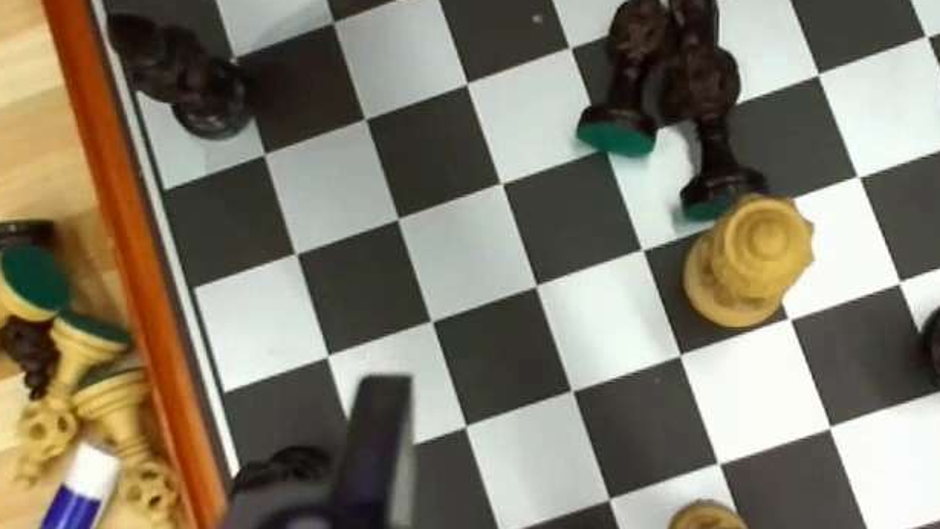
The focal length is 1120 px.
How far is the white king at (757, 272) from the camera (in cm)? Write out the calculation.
Physical size ≈ 2.9 cm
Opposite edges: (714, 224), (783, 300)
Apparent size = √((783 − 714)² + (300 − 224)²) = 103 px
Distance from the camera = focal length × physical size ÷ apparent size = 1120 × 2.9 ÷ 103 = 31.5 cm
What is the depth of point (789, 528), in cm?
38.3
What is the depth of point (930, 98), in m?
0.39
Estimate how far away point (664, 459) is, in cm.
38.9
